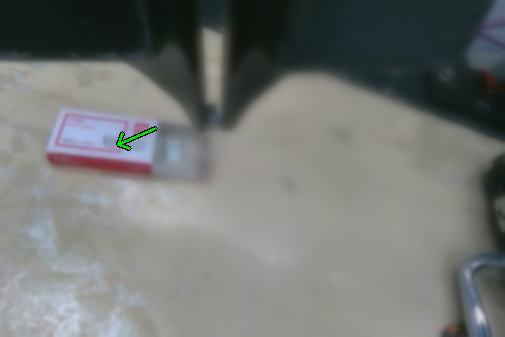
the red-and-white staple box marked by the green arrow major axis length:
10.9 cm
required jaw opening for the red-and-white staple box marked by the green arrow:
4.0 cm
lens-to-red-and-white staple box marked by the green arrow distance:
20.8 cm
